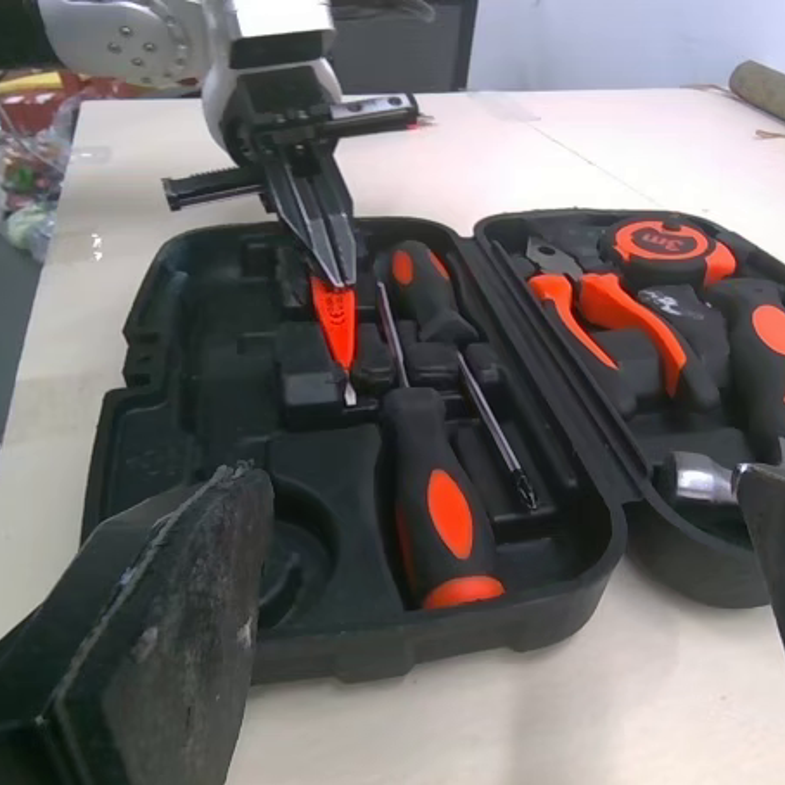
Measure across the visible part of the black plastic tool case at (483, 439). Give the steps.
True span ≈ 21.3 cm
Endpoints: (91, 467), (738, 421)
Span in the image = √((738 - 91)² + (467 - 421)²) = 649 px
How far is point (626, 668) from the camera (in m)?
0.179
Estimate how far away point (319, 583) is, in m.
0.181
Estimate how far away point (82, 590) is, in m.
0.061
